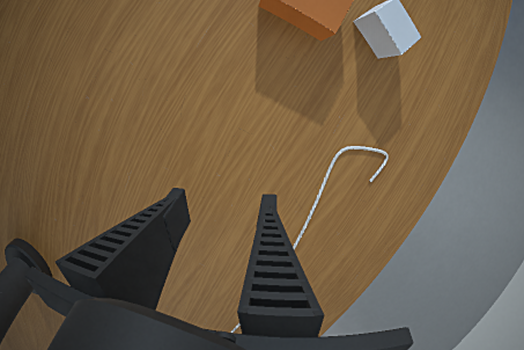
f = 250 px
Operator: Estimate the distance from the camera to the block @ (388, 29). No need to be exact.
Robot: 19 cm
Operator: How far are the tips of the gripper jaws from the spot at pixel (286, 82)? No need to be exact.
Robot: 15 cm
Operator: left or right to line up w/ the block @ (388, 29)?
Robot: right
